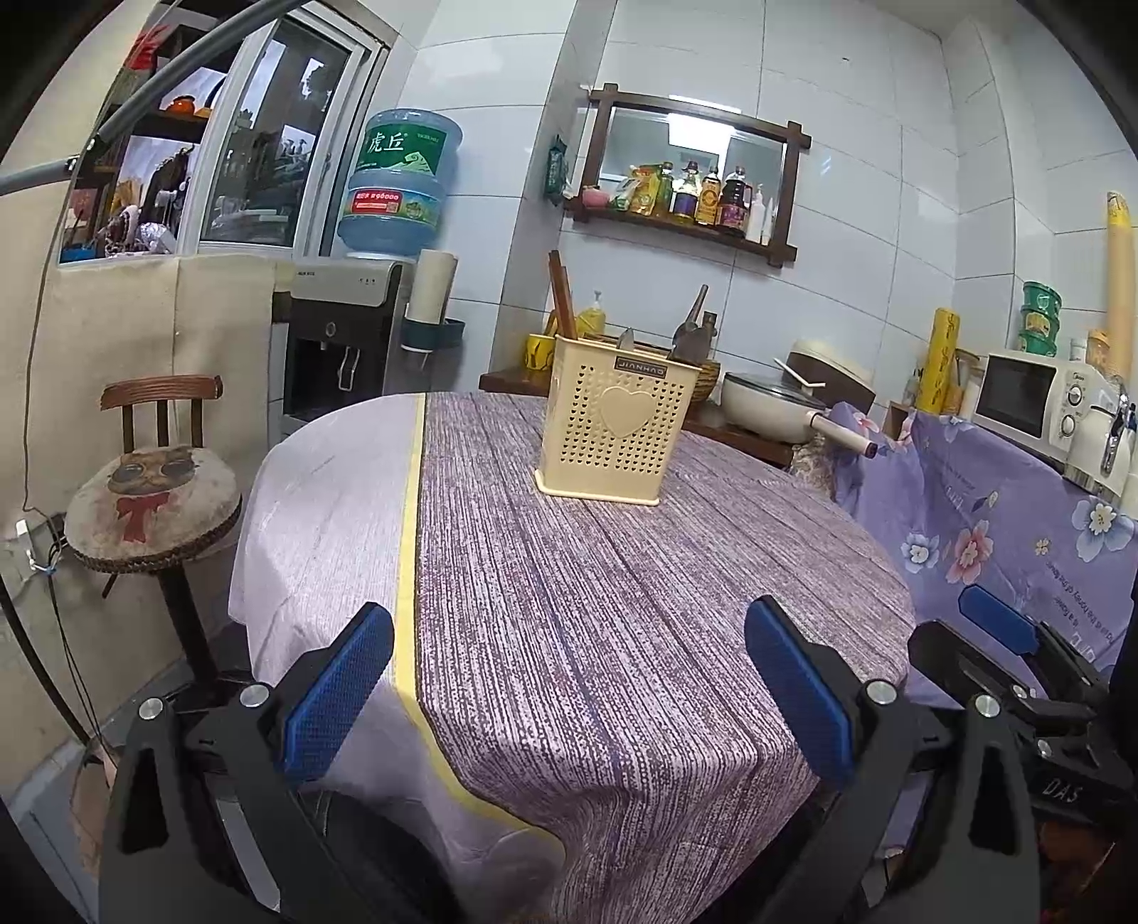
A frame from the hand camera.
The depth of the purple wood-grain cloth seen at column 590, row 691 is 21.1 centimetres.
Measured across, the cream plastic utensil holder comes to 13.7 centimetres.
The direct distance between the cream plastic utensil holder seen at column 618, row 406 and the purple wood-grain cloth seen at column 590, row 691 works out to 27.6 centimetres.
The cream plastic utensil holder appears at a camera distance of 41.5 centimetres.
